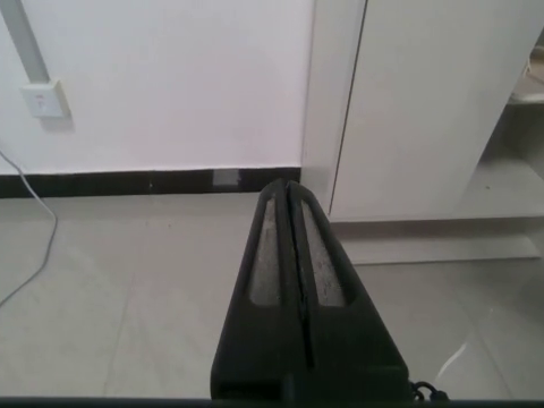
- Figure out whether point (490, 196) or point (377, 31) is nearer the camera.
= point (377, 31)
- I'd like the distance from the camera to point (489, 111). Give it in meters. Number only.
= 0.619
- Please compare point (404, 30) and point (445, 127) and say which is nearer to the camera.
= point (404, 30)
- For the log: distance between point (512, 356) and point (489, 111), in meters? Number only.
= 0.462
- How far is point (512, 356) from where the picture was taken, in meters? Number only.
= 0.712
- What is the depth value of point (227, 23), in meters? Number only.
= 0.757
